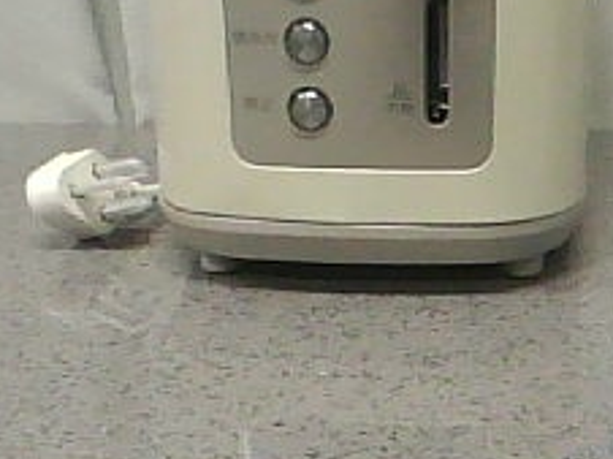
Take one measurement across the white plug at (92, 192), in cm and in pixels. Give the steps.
Actual size ≈ 3.4 cm
Edges: (92, 150), (92, 240)
Size in the image = 240 - 150 = 90 px
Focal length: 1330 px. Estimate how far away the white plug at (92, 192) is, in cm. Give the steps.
Depth = focal length · actual size / size in the image = 1330 · 3.4 / 90 = 50.2 cm
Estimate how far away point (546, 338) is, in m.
0.420
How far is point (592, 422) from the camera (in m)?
0.363
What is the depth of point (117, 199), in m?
0.498
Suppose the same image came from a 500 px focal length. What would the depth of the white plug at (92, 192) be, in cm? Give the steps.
Depth = focal length · actual size / size in the image = 500 · 3.4 / 90 = 18.9 cm
